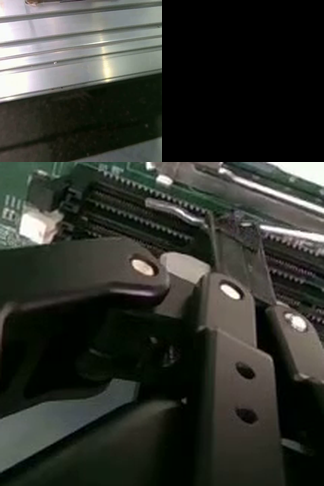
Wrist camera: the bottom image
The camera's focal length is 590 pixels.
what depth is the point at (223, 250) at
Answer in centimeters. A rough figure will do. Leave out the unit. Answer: 14
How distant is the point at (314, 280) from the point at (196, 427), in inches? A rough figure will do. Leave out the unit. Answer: 4
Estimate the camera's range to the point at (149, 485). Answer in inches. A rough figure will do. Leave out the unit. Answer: 3
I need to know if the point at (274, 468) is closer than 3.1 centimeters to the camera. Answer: No.
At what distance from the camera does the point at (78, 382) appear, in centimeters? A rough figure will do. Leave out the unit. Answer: 11
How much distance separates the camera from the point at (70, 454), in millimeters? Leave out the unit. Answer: 75
